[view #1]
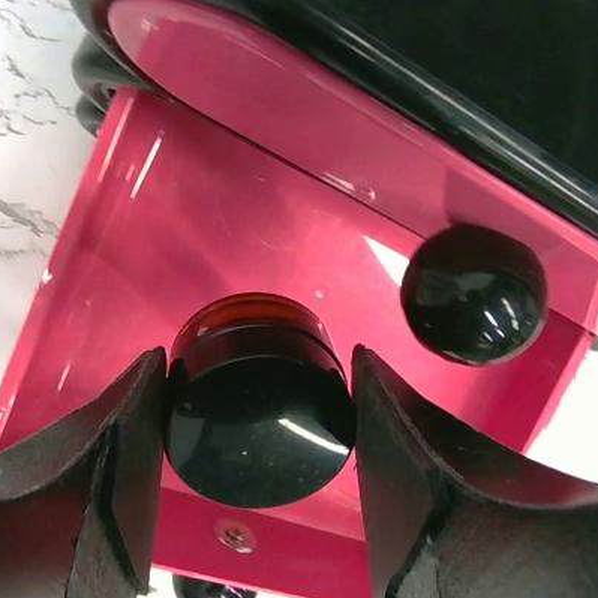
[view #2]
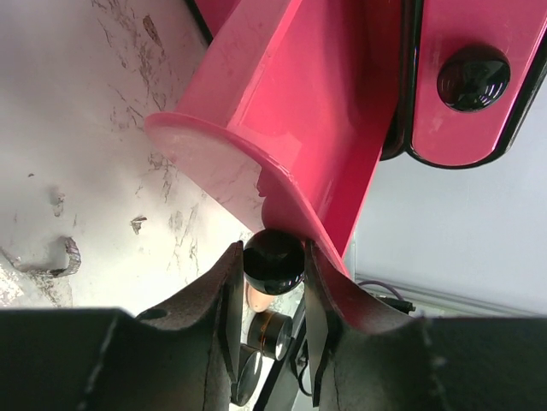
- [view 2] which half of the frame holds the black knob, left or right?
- Right.
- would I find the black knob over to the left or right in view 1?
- Right.
